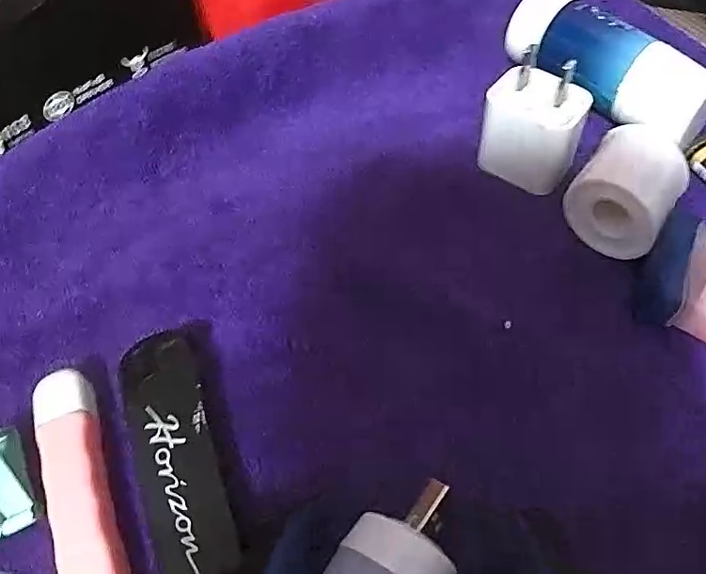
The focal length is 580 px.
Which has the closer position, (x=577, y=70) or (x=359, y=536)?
(x=359, y=536)

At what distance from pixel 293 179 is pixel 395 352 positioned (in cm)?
6.7

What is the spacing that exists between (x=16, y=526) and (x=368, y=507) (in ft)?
0.296

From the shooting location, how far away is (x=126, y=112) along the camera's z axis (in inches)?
6.49

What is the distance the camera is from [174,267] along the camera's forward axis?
0.529 feet

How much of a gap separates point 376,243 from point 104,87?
13.3 centimetres

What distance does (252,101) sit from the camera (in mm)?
182

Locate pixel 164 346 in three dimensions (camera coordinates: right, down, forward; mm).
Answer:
(-47, 14, 138)

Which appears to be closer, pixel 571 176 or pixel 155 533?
pixel 155 533

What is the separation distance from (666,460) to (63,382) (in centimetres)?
15.3

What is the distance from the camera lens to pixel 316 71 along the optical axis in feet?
0.615

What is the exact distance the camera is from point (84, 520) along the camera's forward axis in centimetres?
11.2

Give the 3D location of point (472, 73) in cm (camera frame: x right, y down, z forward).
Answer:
(4.3, -8.2, 20.4)

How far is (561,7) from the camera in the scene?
18.0cm

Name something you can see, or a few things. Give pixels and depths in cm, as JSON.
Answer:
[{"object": "black stick", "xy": [180, 470], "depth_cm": 11.9}, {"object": "blue-and-white bottle", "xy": [612, 65], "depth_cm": 17.0}, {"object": "pink tube", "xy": [86, 526], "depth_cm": 11.1}, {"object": "white roll", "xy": [621, 197], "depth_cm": 14.2}, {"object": "white charger", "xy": [532, 131], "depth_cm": 15.5}]

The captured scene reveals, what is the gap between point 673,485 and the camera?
0.390 ft

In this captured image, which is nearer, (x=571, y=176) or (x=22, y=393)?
(x=22, y=393)

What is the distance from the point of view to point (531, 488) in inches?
4.79
